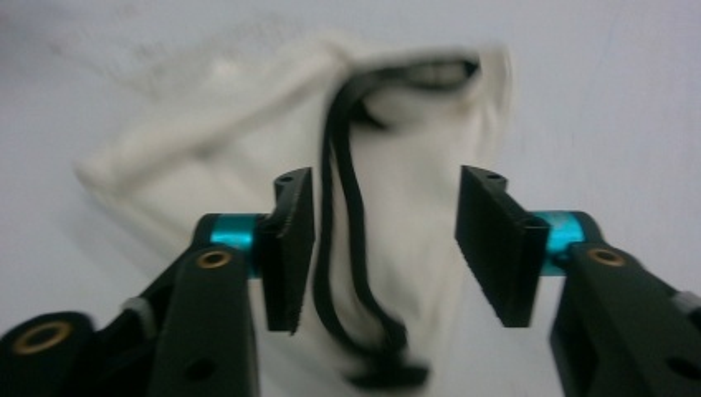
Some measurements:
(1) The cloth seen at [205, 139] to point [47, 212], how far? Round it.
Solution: 0.08 m
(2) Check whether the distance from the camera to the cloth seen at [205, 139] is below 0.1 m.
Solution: No
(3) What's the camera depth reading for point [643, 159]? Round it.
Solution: 0.18 m
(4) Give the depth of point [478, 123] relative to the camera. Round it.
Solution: 0.20 m
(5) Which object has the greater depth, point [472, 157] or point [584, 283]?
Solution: Point [472, 157]
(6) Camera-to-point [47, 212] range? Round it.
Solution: 0.17 m
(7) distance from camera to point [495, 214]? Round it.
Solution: 0.08 m
